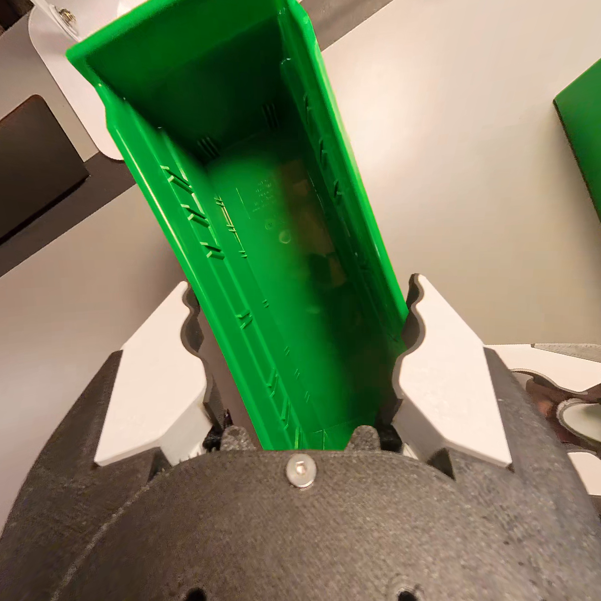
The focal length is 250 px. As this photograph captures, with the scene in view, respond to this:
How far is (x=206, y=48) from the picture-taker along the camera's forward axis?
13.2 centimetres

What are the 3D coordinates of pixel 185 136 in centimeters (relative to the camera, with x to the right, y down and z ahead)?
(-8.2, -11.7, 18.0)

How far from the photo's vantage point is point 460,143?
24.6cm

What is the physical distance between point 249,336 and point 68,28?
335 mm

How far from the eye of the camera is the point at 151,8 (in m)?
0.109

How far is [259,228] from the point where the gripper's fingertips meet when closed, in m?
0.086

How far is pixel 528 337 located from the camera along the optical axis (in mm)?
265

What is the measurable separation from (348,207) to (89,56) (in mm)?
140

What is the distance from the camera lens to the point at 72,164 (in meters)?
0.272

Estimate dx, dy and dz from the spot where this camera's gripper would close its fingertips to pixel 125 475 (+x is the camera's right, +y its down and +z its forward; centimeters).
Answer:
(-3.7, 5.3, -9.9)

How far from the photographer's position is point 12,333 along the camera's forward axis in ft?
0.993

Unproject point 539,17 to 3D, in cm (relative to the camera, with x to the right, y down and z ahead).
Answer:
(21.6, -25.5, 22.8)

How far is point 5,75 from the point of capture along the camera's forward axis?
265mm

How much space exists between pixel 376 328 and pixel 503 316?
0.160m

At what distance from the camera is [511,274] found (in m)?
0.258

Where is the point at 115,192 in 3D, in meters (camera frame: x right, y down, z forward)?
(-0.201, -0.117, 0.274)

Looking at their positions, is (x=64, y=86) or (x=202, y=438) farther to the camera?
(x=64, y=86)

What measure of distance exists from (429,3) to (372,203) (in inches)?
7.14

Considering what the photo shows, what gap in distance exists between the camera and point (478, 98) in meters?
0.240

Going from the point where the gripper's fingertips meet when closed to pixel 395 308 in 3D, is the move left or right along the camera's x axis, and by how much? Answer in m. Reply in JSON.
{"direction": "right", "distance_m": 0.050}

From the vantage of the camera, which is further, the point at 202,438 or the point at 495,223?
the point at 495,223

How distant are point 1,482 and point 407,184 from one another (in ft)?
2.032

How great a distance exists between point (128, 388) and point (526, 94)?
0.378 metres

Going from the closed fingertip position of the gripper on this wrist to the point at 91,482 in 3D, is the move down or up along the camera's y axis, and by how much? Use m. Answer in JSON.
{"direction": "down", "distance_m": 0.054}

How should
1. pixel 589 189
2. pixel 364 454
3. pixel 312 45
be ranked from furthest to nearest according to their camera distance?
pixel 589 189, pixel 312 45, pixel 364 454

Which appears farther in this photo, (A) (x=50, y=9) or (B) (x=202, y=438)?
(A) (x=50, y=9)

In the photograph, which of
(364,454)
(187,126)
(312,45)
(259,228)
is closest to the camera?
(364,454)
